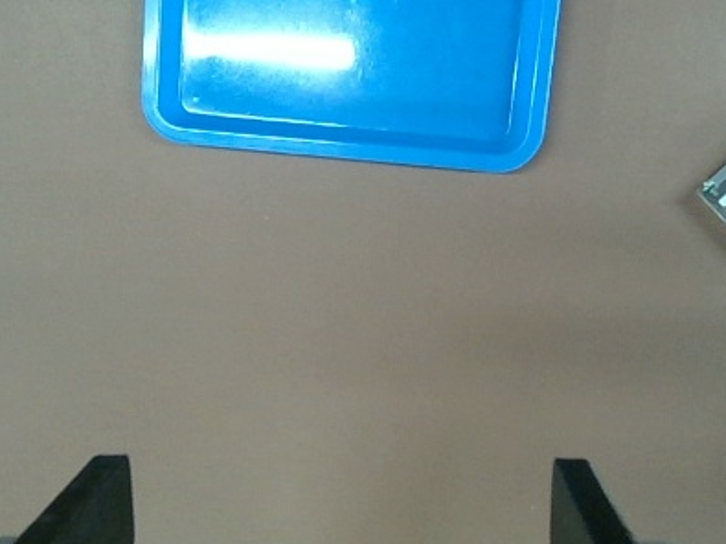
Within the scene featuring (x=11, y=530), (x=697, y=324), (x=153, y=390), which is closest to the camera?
(x=697, y=324)

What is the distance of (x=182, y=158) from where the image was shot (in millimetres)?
624

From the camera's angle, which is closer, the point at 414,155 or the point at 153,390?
the point at 414,155

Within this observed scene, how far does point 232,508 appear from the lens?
2.270 ft

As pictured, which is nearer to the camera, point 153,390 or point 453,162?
point 453,162

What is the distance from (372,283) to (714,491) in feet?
1.203

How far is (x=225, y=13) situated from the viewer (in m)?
0.594

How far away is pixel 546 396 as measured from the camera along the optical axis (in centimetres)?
64.3

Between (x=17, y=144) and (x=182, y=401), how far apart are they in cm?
27.5

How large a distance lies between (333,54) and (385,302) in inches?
8.65

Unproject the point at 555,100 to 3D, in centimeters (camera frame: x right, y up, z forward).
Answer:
(16.3, 14.5, 58.7)

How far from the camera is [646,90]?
0.579 metres

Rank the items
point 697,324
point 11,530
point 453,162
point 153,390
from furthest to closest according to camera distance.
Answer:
point 11,530
point 153,390
point 697,324
point 453,162

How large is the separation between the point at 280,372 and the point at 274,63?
10.82 inches

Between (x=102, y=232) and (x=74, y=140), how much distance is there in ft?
0.276

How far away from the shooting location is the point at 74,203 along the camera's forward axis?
640 millimetres

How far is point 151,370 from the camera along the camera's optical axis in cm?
66.8

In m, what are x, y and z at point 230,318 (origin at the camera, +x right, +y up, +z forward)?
(-0.119, -0.042, 0.652)

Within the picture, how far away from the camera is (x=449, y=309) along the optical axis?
633mm

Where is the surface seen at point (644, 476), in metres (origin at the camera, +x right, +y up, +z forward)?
(0.257, -0.187, 0.652)

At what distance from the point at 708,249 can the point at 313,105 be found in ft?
1.188

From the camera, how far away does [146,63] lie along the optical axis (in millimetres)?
586

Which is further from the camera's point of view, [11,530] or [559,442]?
[11,530]
